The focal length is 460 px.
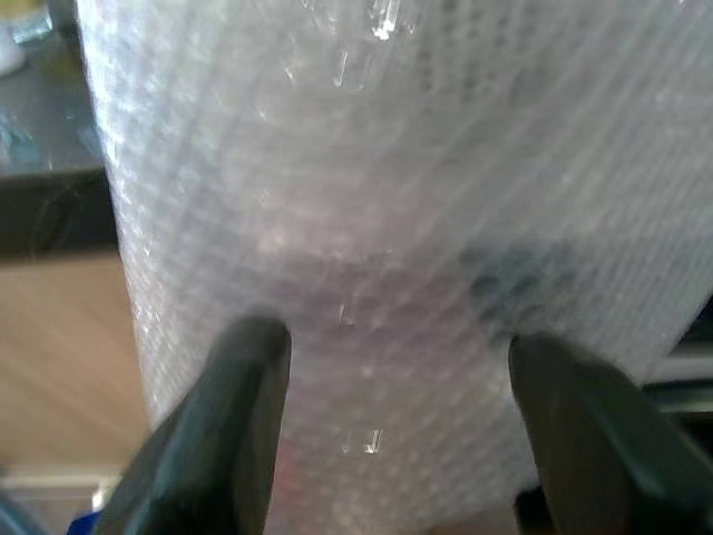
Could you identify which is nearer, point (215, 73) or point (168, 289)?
point (215, 73)

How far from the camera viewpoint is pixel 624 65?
0.092 metres

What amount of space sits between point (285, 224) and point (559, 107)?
0.210ft

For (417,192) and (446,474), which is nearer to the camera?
(417,192)

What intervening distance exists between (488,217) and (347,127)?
0.123 feet

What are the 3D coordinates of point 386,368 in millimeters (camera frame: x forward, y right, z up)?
(120, 7, -27)

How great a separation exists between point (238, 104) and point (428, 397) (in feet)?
0.292

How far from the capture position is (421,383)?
12.3cm

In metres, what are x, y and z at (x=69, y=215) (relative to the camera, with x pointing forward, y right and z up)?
(0.332, -0.216, 0.038)

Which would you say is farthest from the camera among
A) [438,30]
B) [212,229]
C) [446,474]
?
[446,474]

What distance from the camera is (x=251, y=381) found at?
0.069 m

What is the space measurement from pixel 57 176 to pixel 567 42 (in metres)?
0.337

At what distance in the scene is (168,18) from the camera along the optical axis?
0.089 metres

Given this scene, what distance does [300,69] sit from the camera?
87mm

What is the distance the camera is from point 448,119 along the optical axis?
0.089 m

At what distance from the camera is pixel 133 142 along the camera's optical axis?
0.358ft

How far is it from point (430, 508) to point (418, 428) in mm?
45

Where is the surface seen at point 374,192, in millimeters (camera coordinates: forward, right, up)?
(99, 3, 16)

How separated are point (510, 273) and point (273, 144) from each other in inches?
2.41

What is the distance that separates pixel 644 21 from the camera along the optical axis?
8.9cm

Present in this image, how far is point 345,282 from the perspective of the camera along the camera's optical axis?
0.347ft

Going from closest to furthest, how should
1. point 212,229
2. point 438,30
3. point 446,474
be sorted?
point 438,30
point 212,229
point 446,474

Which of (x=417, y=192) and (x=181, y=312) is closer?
(x=417, y=192)
